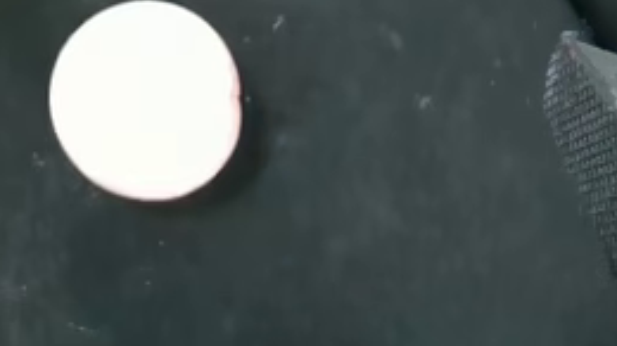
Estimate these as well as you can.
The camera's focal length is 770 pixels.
[request] Could a parallel gripper set to 0.03 metres close around the ball at (145, 98)?
[A] No
[B] Yes
[reply] A
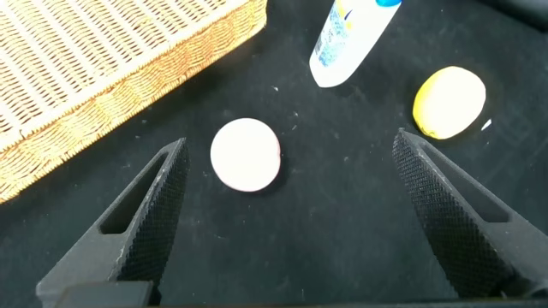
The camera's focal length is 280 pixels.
[request] Could a parallel gripper set to 0.1 metres close around the pale pink ball at (246, 154)?
[A] No
[B] Yes
[reply] B
